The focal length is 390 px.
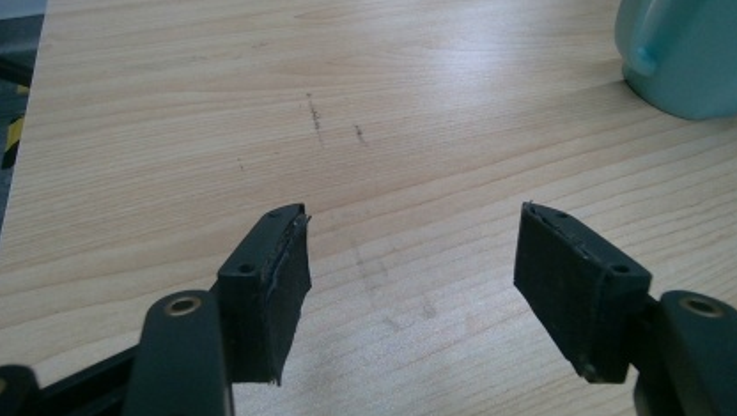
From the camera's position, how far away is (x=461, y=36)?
25.9cm

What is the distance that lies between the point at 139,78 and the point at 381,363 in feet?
0.70

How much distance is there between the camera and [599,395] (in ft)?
0.46

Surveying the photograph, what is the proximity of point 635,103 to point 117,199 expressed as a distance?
0.949ft

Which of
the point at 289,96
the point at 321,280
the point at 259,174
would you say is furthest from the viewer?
the point at 289,96

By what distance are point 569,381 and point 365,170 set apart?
0.413ft

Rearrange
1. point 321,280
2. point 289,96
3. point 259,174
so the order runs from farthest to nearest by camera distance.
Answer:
point 289,96 > point 259,174 > point 321,280

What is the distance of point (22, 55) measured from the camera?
1017 mm

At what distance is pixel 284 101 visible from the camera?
22.1 cm

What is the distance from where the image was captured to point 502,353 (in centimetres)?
14.8

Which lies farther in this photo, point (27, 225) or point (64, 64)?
point (64, 64)

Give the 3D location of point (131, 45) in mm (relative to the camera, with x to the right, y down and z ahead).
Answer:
(-150, -104, 245)

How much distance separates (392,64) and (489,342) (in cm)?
17.3

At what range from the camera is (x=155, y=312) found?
0.07 meters

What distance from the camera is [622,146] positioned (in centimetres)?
20.9

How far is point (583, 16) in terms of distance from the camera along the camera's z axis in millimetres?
278

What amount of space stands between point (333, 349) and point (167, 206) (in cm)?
10.4

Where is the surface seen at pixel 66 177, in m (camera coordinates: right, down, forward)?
(-0.148, -0.015, 0.188)

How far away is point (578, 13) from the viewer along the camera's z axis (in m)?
0.28

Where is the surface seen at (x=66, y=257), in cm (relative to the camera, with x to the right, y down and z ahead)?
(-13.0, 2.1, 16.6)

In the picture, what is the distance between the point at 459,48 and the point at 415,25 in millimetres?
37

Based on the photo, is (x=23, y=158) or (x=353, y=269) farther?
(x=23, y=158)

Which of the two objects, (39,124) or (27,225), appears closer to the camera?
(27,225)
